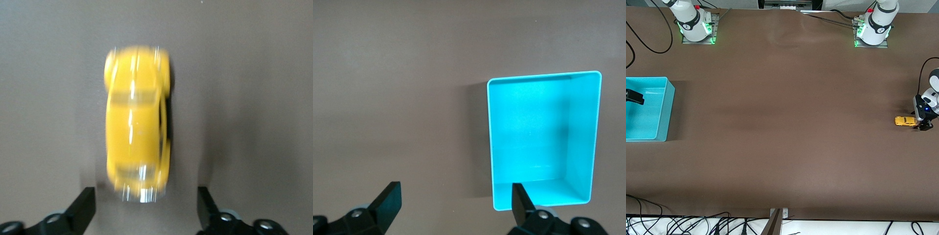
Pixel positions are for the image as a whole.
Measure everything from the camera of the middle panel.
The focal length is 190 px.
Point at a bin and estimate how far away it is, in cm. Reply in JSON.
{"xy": [593, 142], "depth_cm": 43.2}
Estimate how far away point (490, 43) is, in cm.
46.7
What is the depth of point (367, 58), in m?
0.468
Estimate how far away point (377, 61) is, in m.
0.471
